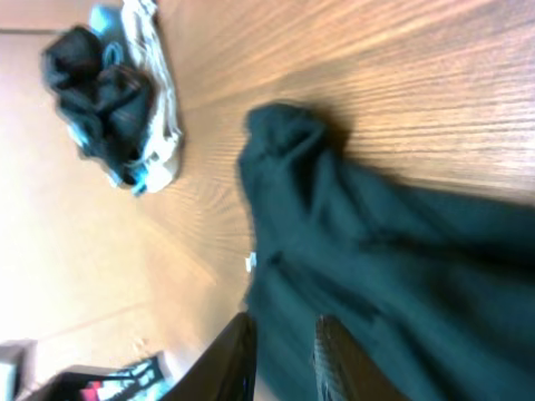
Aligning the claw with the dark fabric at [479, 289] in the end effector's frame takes 8.1 centimetres right and 2.6 centimetres down.
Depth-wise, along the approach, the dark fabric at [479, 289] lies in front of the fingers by 5.0 centimetres.
